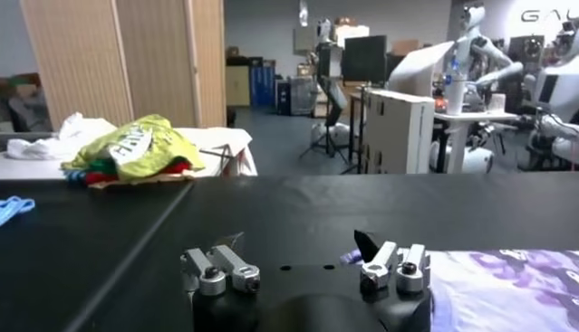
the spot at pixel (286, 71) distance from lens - 25.2 feet
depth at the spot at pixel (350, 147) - 11.4 feet
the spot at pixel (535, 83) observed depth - 6.3 feet
